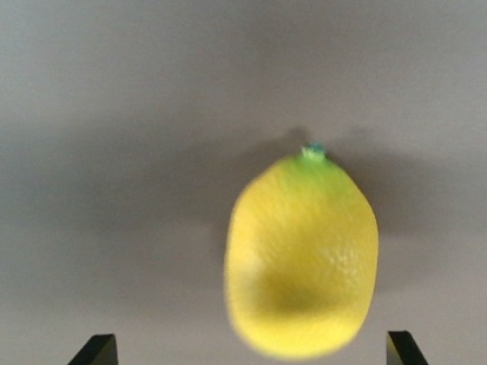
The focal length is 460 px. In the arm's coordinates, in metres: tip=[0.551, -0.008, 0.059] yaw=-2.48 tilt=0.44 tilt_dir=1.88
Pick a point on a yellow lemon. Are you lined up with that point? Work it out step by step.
Yellow lemon: pixel (303, 254)
Where the gripper would land: (255, 329)
Error right in the image ≈ 0.016 m
Error up in the image ≈ 0.030 m
Image right, in the arm's axes = (cos(yaw), sin(yaw)) = (cos(-2.48), sin(-2.48)) = (-0.789, -0.614)
Image up, in the arm's axes = (-sin(yaw), cos(yaw)) = (0.614, -0.789)
Move = error right · image right + error up · image up = 0.016 · (-0.789, -0.614) + 0.030 · (0.614, -0.789) = (0.006, -0.033) m
Goal = tip + move = (0.551, -0.008) + (0.006, -0.033) = (0.557, -0.041) m
Length of the move = √(0.006² + (-0.033)²) = 0.034 m
Lined up (within 0.02 m)? 0.034 ≥ 0.02, so no
